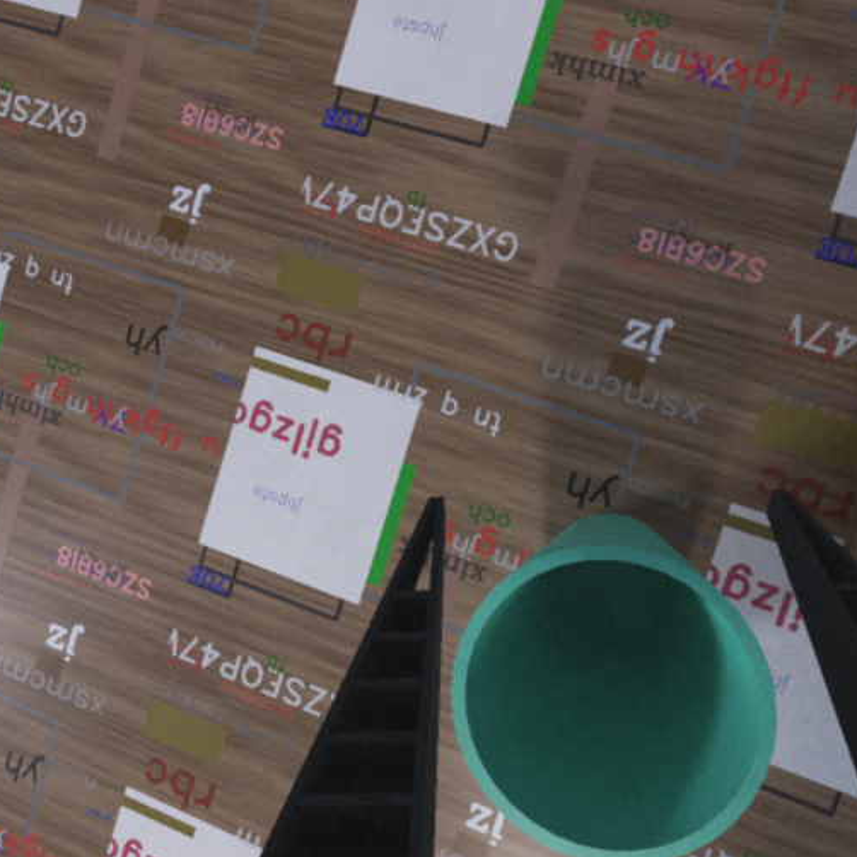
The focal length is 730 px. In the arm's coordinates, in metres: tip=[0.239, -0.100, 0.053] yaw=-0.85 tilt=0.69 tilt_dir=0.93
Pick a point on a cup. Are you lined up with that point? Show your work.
Cup: at (613, 699)
Going straight down, the gripper lands at: (609, 462)
Offset right in the picture ≈ 0.001 m
Offset up in the picture ≈ -0.064 m
Picture right, in the arm's axes = (cos(yaw), sin(yaw)) = (cos(-0.85), sin(-0.85)) = (0.660, -0.751)
Picture up, in the arm's axes = (-sin(yaw), cos(yaw)) = (0.751, 0.660)
Move = offset right · picture right + offset up · picture up = 0.001 · (0.660, -0.751) + (-0.064) · (0.751, 0.660) = (-0.047, -0.043) m
Target = tip + move = (0.239, -0.100) + (-0.047, -0.043) = (0.192, -0.143) m
Distance to move = √((-0.047)² + (-0.043)²) = 0.064 m
Lined up (within 0.02 m)? 0.064 ≥ 0.02, so no
